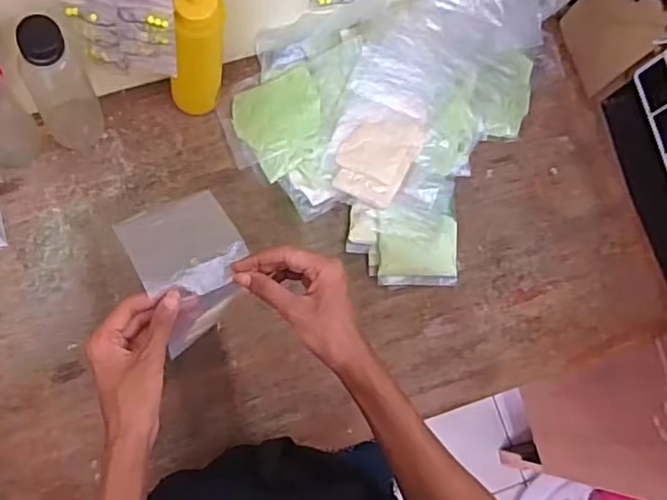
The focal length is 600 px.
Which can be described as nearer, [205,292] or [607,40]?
[205,292]

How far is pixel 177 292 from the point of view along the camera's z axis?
0.515 m

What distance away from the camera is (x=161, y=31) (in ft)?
1.860

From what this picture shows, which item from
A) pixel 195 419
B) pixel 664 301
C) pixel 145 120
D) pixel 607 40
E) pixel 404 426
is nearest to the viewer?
pixel 404 426

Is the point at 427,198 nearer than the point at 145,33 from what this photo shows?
No

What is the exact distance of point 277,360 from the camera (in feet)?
2.341

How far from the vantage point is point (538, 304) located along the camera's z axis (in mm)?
803

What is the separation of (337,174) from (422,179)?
0.341 feet

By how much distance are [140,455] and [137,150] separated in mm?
404

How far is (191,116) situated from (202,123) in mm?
16

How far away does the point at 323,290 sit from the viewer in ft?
1.713

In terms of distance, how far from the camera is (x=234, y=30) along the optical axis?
28.94 inches

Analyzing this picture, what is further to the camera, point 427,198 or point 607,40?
point 607,40

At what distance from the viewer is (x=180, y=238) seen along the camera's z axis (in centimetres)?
55.7

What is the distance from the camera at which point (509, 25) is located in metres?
0.813

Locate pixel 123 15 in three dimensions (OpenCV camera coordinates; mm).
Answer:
(-193, -212, 549)

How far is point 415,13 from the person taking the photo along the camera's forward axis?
0.776 metres

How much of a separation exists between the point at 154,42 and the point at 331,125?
0.822 feet

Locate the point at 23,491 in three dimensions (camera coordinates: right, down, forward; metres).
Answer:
(-0.340, 0.265, 0.601)

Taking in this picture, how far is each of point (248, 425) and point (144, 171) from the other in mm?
332

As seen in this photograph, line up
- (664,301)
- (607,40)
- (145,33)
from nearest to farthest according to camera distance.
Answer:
(145,33), (664,301), (607,40)

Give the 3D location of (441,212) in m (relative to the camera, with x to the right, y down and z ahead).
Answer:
(0.126, -0.043, 0.772)

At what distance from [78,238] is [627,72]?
763 mm
